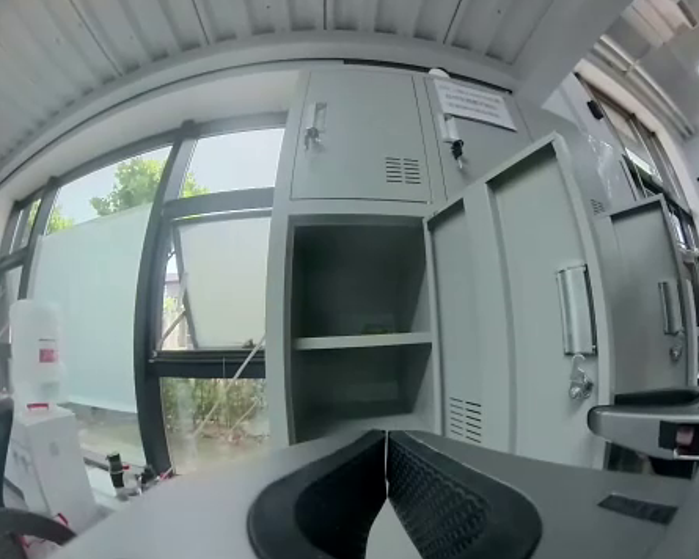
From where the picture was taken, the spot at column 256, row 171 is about 140.0 cm away.
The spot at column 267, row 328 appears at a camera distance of 36.3 cm.
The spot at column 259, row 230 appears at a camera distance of 132.8 cm.
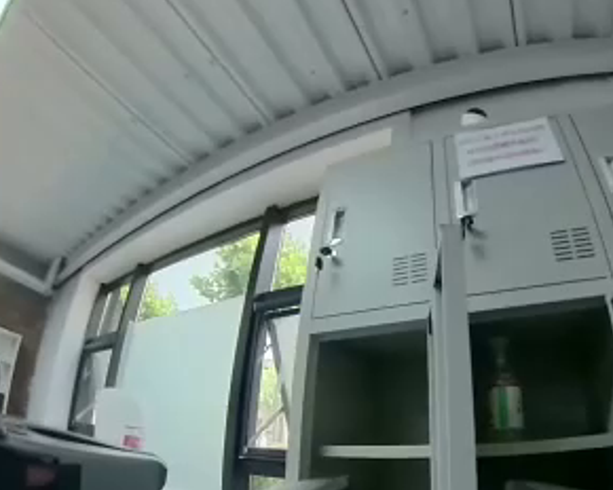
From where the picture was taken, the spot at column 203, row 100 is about 204.4 cm away.
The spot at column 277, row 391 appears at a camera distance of 171.9 cm.
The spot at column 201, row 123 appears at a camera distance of 219.7 cm.
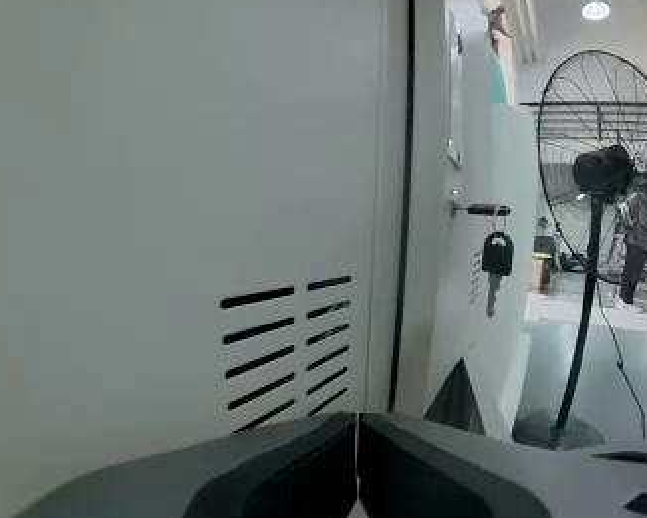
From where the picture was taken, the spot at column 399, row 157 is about 15.8 cm away.
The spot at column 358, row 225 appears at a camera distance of 13.2 cm.
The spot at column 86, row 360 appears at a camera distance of 5.6 cm.
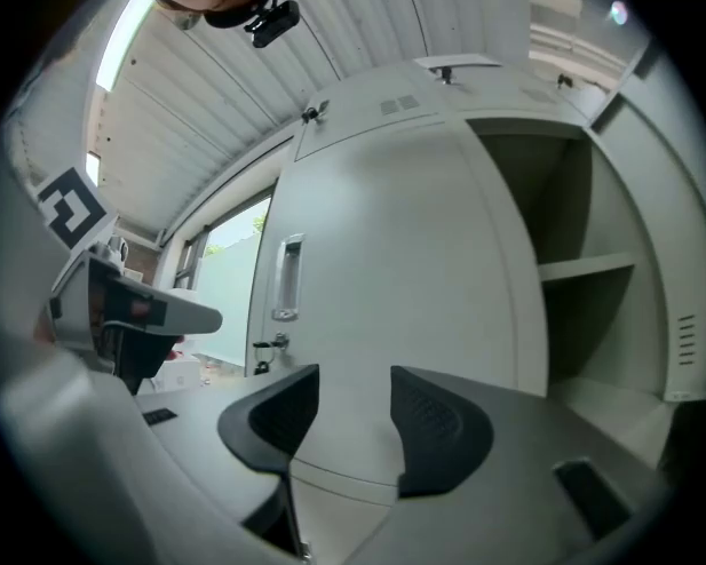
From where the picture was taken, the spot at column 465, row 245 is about 13.4 cm away.
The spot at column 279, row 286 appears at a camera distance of 20.4 cm.
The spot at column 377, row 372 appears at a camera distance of 13.9 cm.
